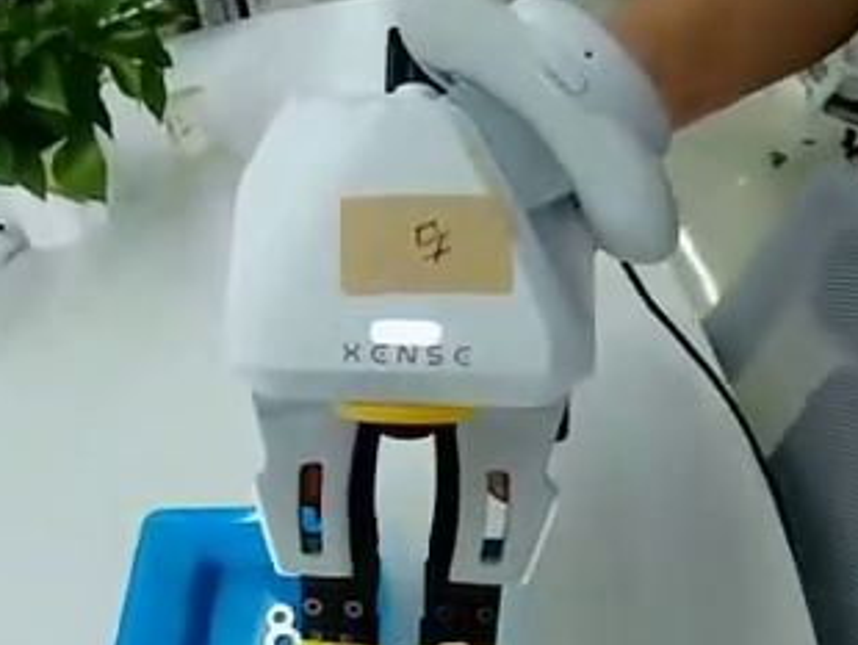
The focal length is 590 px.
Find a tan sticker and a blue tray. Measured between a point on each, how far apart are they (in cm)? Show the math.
Tan sticker: at (405, 244), depth ~ 8.5 cm
Blue tray: at (203, 585), depth ~ 29.8 cm
Offset in the image plane ~ 17.0 cm
Depth offset = 29.8 - 8.5 = 21.3 cm
Straight-line distance = sqrt(offset in the image plane**2 + depth offset**2) = sqrt(17.0**2 + 21.3**2) = 27.3 cm
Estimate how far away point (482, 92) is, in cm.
8.9
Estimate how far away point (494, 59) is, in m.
0.081
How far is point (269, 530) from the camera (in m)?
0.162
